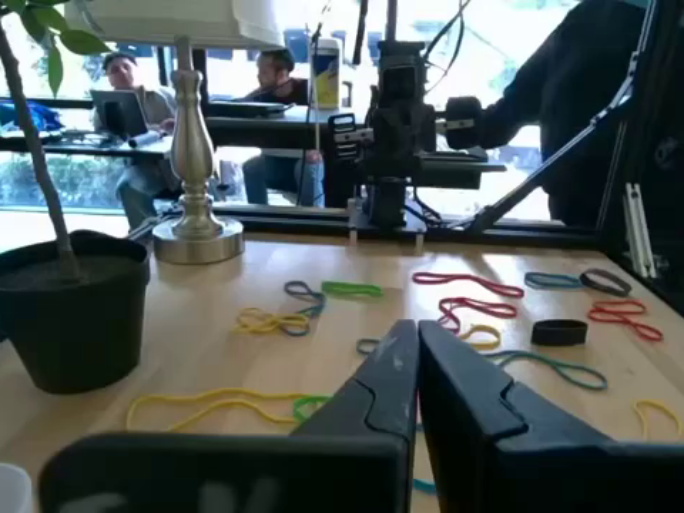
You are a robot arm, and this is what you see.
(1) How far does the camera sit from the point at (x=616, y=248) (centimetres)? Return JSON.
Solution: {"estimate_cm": 71.2}
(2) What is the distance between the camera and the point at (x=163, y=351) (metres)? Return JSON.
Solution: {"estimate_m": 0.435}
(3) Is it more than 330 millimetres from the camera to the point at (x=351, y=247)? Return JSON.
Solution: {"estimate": true}
